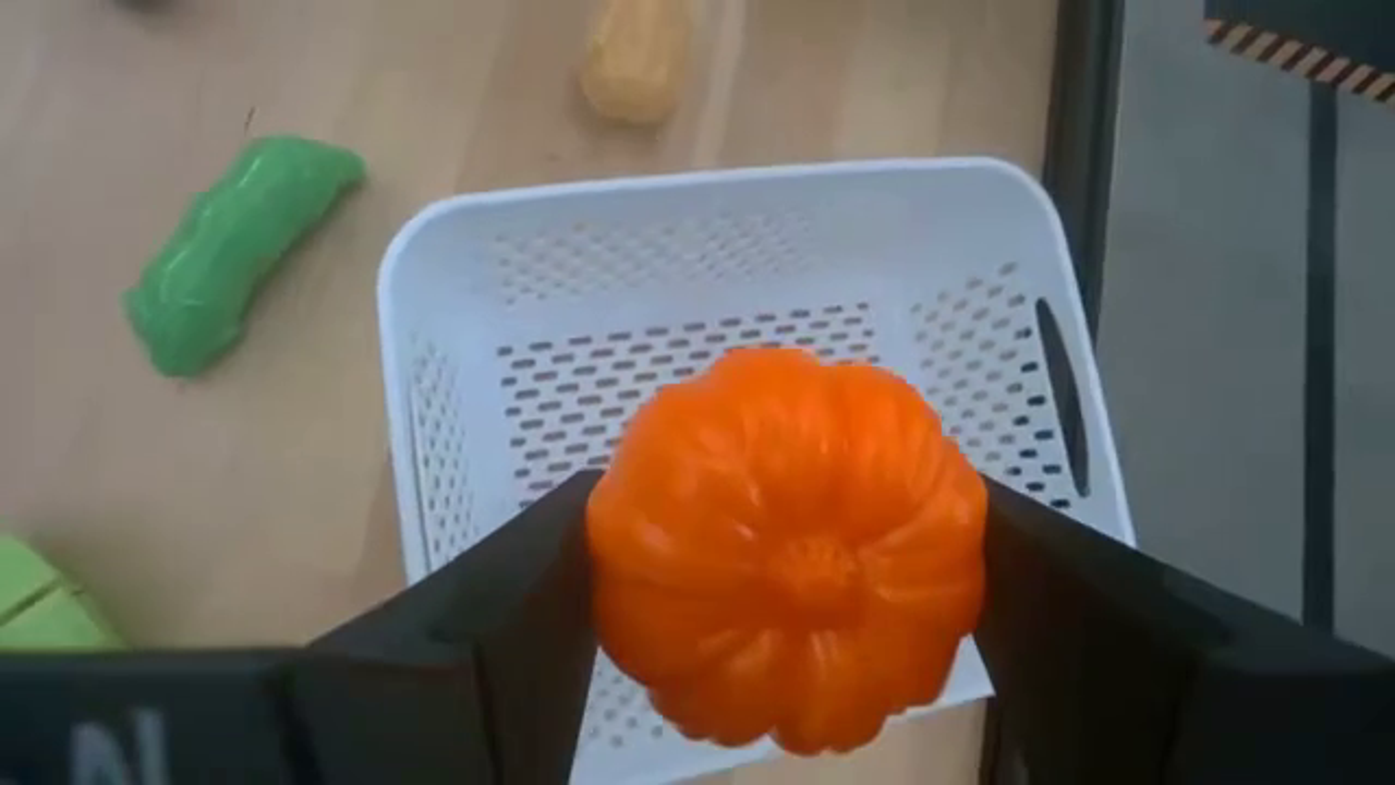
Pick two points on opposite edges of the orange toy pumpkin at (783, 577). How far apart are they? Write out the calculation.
Physical span ≈ 4.9 cm
Endpoints: (776, 739), (794, 351)
Span in pixels = √((794 - 776)² + (739 - 351)²) = 388 px
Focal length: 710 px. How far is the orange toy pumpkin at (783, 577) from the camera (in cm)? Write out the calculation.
Distance from the camera = focal length × physical span / span in pixels = 710 × 4.9 / 388 = 9.0 cm
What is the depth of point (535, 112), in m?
0.27
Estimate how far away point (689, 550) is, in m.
0.08
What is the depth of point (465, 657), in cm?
5.6
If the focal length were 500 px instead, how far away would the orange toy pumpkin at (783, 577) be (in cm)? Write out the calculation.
Distance from the camera = focal length × physical span / span in pixels = 500 × 4.9 / 388 = 6.3 cm
